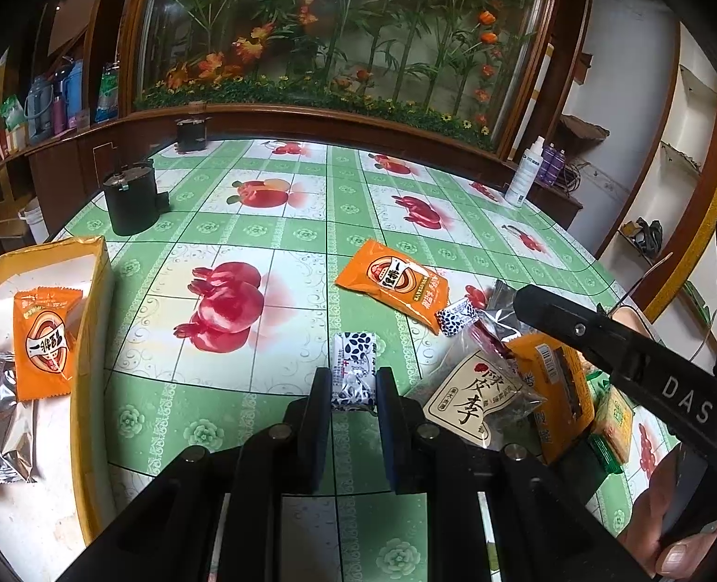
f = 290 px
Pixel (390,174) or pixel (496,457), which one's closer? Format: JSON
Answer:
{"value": "pixel (496,457)"}
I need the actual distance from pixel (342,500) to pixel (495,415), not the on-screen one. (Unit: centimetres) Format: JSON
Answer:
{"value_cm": 9.6}
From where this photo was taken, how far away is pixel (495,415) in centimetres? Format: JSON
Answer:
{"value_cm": 13.9}
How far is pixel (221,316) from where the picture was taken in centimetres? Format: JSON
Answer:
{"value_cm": 18.2}
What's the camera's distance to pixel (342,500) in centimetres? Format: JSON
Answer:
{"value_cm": 11.5}
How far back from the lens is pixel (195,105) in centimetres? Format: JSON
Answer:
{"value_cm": 36.6}
